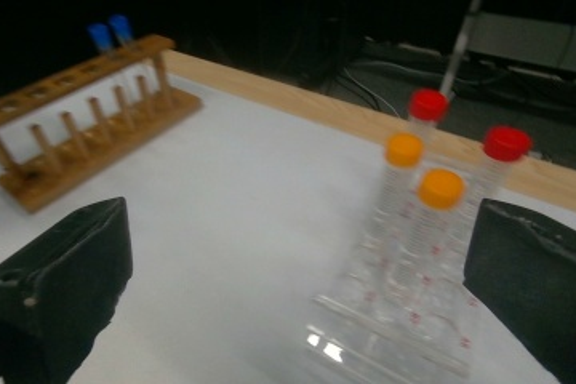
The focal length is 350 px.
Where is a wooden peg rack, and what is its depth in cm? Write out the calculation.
Position in the image: (37, 180)
Edge pixels: (57, 73), (101, 169)
Apparent size = sqrt((101 - 57)**2 + (169 - 73)**2) = 106 px
Physical size ~ 10.8 cm
Depth = focal length * physical size / apparent size = 350 * 10.8 / 106 = 35.7 cm
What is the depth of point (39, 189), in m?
0.343
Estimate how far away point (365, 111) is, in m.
0.483
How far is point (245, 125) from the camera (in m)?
0.433
